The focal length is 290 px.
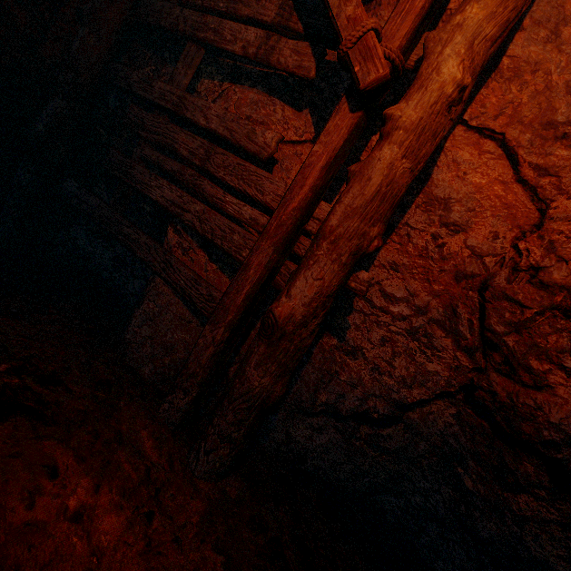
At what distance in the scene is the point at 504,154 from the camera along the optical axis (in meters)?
2.06

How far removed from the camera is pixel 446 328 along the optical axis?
7.66 ft

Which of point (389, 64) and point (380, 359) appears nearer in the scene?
point (389, 64)

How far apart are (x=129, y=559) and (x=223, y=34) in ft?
12.5

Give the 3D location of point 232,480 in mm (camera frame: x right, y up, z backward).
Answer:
(-386, -1426, -2122)

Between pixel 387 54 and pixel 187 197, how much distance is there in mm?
1829

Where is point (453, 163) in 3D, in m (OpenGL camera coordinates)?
(1.28, 0.93, -2.22)

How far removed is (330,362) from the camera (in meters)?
2.64

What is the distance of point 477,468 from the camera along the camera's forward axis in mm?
2321

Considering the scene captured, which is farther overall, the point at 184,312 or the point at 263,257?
the point at 184,312

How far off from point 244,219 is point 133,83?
2.07 metres

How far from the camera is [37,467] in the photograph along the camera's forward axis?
4.66 feet

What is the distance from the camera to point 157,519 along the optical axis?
5.43 feet

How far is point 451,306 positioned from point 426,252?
47 cm

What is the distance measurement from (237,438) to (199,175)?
2163mm

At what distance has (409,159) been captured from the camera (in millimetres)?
1708

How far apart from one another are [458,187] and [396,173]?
821 millimetres

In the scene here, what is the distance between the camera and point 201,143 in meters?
2.60

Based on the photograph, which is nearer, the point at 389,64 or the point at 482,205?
the point at 389,64

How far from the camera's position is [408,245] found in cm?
239

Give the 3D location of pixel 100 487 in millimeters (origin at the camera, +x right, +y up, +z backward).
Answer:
(-997, -1089, -1562)
